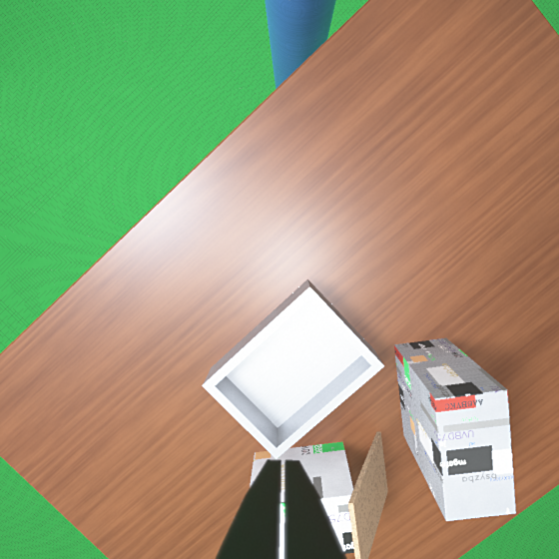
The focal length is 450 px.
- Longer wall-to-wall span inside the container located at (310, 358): 12.9 centimeters
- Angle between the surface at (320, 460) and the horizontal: 90 deg
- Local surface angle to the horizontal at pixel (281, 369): 0 deg
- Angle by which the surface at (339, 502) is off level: 1 deg
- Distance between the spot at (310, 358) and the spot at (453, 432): 17.2 centimeters
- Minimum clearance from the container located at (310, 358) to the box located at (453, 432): 2.1 centimeters
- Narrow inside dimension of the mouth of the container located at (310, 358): 9.1 centimeters
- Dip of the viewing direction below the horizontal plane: 81 deg
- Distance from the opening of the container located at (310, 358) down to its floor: 4.3 centimeters
